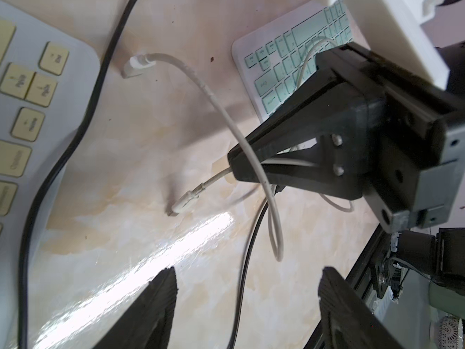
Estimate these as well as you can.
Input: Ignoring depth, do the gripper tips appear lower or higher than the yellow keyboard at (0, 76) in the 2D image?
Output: lower
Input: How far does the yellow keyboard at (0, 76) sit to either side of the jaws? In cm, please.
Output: 11.2 to the left
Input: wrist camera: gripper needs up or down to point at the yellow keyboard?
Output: up
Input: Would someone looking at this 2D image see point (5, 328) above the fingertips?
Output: no
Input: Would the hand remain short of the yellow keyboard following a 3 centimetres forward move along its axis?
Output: yes
